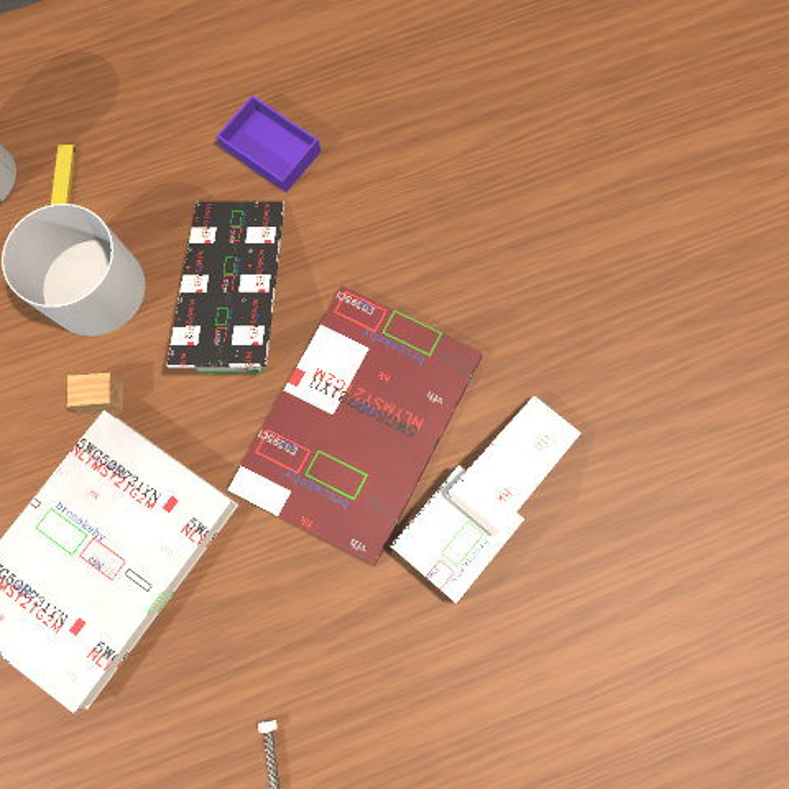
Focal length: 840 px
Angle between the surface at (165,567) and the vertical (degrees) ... 90
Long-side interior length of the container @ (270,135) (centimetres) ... 7.2
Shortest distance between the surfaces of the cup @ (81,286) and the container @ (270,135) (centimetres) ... 12.8
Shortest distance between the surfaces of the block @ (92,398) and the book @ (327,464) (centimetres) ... 11.6
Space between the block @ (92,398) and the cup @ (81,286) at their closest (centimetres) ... 4.3
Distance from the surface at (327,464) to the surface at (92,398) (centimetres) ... 19.9
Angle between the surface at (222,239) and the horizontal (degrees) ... 16
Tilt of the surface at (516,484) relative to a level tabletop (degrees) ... 22
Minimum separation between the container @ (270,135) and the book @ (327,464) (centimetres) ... 10.8
